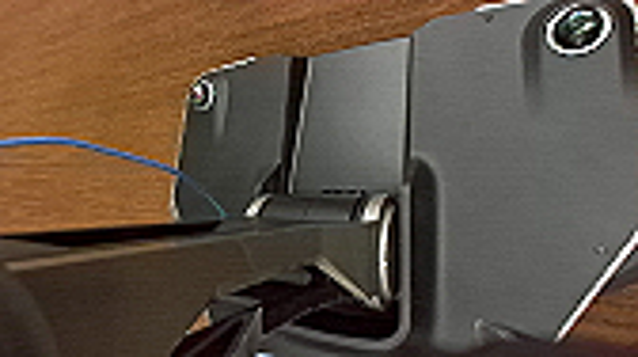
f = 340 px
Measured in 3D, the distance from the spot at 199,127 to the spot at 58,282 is 52 cm.
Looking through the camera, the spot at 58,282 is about 12 cm away.
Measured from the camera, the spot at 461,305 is 38 cm away.
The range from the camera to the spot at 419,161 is 42 cm.
